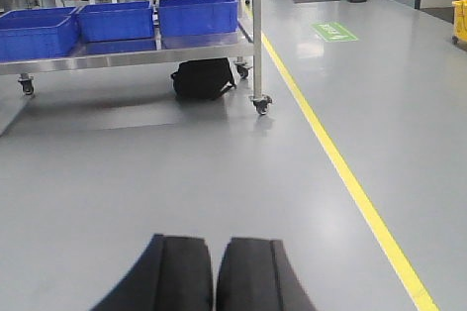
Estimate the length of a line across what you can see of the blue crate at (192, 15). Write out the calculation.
Actual span: about 41.8 cm
Opposite edges: (159, 18), (236, 12)
Span in the image = sqrt((236 - 159)^2 + (18 - 12)^2) = 77 px
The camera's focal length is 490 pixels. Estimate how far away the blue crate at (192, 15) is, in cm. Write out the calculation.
Distance from the camera = focal length * actual span / span in the image = 490 * 41.8 / 77 = 266.0 cm
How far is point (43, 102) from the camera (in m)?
2.91
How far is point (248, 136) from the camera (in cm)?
234.4
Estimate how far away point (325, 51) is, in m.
3.56
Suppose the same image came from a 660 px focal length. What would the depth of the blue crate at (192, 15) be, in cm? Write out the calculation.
Distance from the camera = focal length * actual span / span in the image = 660 * 41.8 / 77 = 358.3 cm
